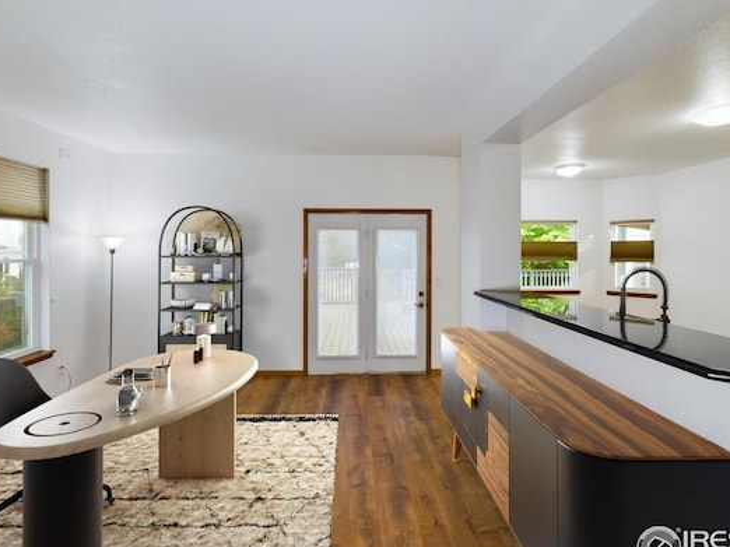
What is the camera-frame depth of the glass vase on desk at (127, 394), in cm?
208.4
